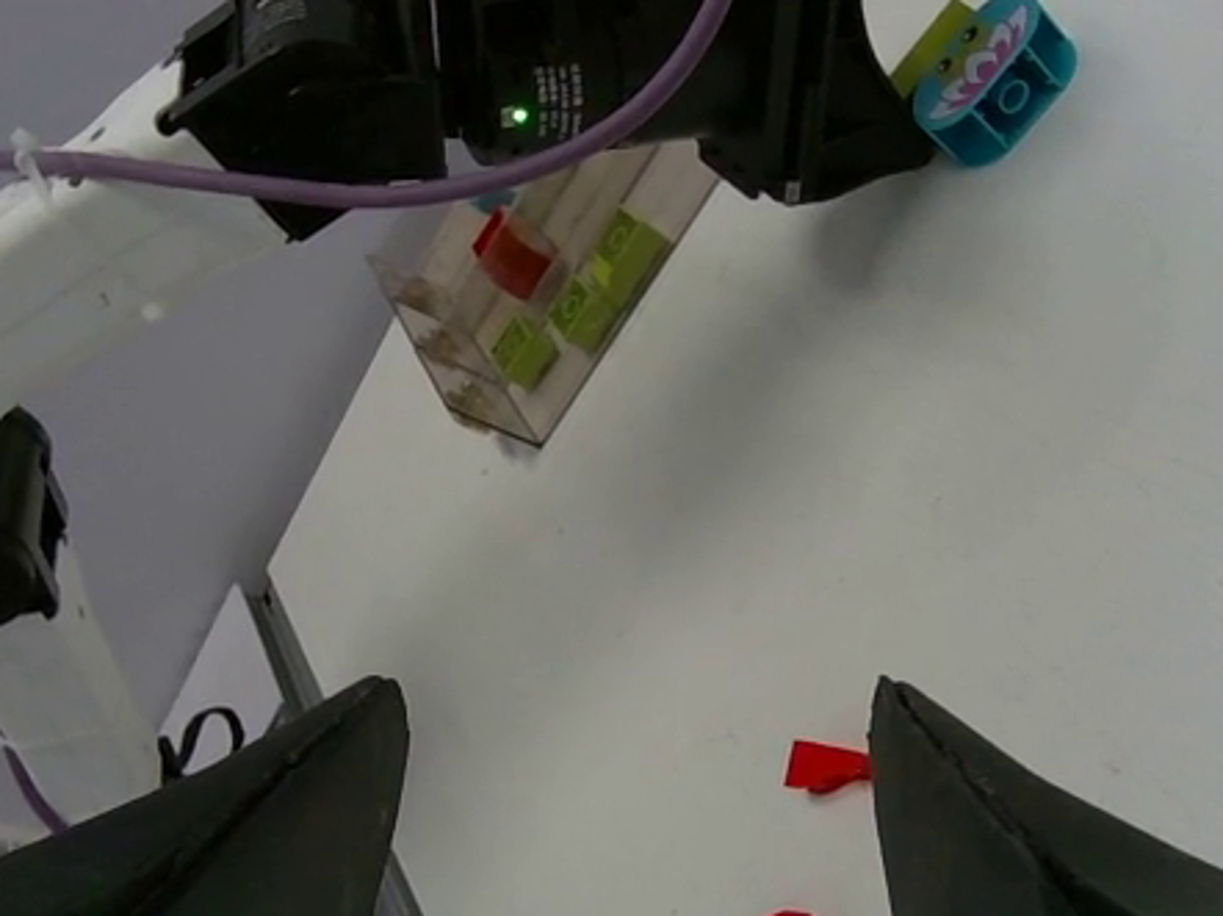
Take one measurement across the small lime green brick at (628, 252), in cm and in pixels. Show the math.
Actual size ≈ 4.4 cm
Edges: (603, 291), (647, 225)
Apparent size = √((647 − 603)² + (291 − 225)²) = 79 px
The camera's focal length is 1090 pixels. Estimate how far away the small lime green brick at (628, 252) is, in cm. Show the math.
Depth = focal length × actual size ÷ apparent size = 1090 × 4.4 ÷ 79 = 60.7 cm
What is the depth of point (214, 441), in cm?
89.2
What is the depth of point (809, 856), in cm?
42.5
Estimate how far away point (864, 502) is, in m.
0.458
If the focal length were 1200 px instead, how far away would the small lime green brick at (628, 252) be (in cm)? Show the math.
Depth = focal length × actual size ÷ apparent size = 1200 × 4.4 ÷ 79 = 66.8 cm
